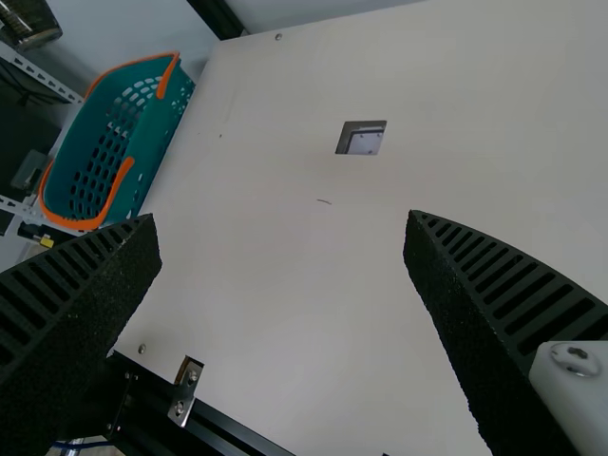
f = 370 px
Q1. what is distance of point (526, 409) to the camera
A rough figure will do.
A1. 6 centimeters

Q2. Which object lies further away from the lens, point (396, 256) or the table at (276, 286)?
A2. The table at (276, 286)

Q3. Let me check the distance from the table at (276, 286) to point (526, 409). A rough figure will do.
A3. 42 centimeters

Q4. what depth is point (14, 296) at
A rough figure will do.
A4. 7 centimeters

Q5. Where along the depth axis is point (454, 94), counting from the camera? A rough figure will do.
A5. 45 centimeters

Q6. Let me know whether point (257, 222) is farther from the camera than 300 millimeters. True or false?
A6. True

